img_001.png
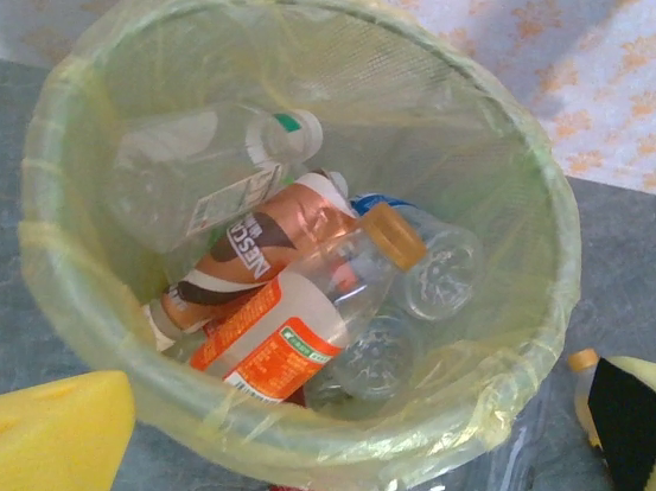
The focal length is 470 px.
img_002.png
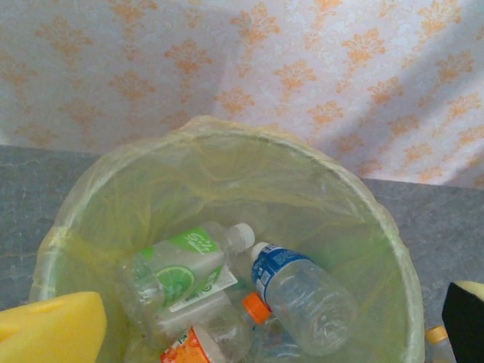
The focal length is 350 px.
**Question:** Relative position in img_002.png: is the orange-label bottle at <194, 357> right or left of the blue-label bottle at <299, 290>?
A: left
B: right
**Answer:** A

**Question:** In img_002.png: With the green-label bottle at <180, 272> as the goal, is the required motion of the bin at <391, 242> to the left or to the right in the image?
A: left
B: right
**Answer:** A

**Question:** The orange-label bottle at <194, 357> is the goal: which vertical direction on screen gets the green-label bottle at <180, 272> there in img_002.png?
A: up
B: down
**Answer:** B

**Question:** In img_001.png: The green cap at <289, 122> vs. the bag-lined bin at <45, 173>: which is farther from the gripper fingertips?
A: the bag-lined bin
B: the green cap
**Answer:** B

